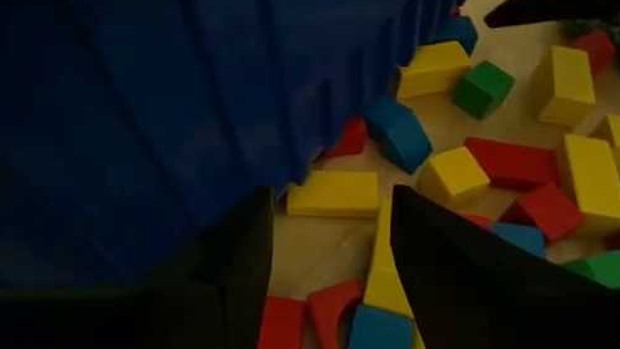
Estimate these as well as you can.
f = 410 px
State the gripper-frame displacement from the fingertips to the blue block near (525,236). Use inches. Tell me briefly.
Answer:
Move the gripper 4.9 inches right, 3.3 inches down and 4.2 inches forward.
